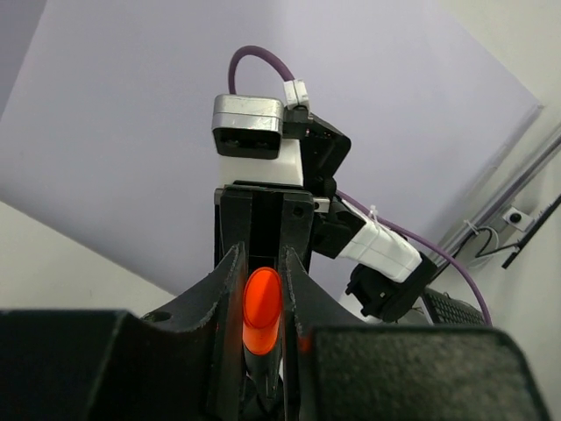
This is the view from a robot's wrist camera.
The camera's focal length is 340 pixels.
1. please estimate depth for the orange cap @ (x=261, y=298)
13.2cm
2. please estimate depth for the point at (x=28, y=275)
64.1cm
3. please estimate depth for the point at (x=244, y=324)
13.1cm
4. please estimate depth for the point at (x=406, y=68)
73.7cm
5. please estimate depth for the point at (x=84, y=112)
73.4cm
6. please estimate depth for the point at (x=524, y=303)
103.0cm
